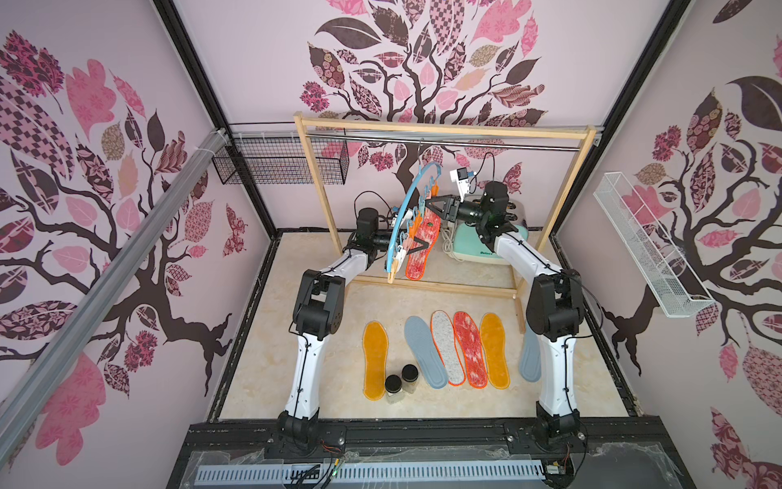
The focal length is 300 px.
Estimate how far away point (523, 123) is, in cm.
94.3
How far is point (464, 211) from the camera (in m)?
0.81
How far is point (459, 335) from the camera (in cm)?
93.2
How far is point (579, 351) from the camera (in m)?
0.91
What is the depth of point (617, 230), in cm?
85.8
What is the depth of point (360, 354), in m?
0.90
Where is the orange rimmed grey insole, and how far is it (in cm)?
(441, 325), 95.6 cm
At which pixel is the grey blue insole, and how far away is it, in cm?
(417, 329), 95.4 cm
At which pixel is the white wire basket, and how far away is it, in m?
(637, 232), 0.846 m
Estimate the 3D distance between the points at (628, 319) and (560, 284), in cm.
45.3
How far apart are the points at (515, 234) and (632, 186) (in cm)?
43.6
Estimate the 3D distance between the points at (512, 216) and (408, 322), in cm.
51.8
